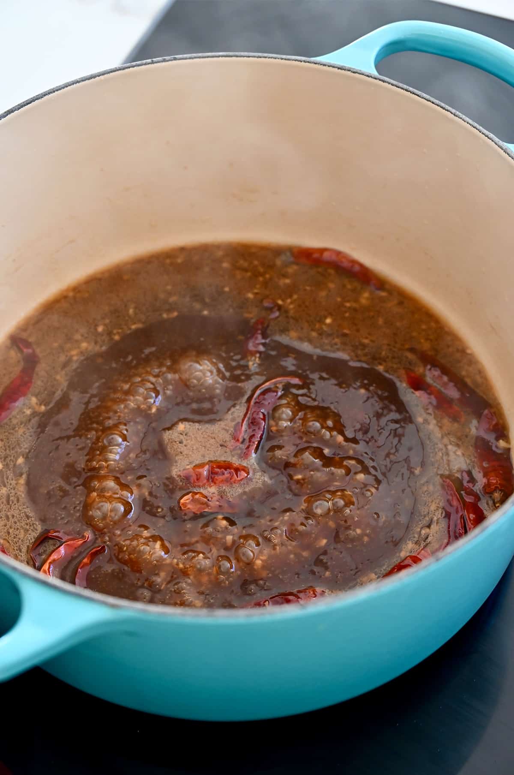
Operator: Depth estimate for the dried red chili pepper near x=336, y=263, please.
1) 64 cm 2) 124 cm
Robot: 1) 64 cm
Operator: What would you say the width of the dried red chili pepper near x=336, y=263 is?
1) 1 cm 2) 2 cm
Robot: 1) 1 cm
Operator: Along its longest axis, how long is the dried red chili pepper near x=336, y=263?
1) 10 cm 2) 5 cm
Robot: 2) 5 cm
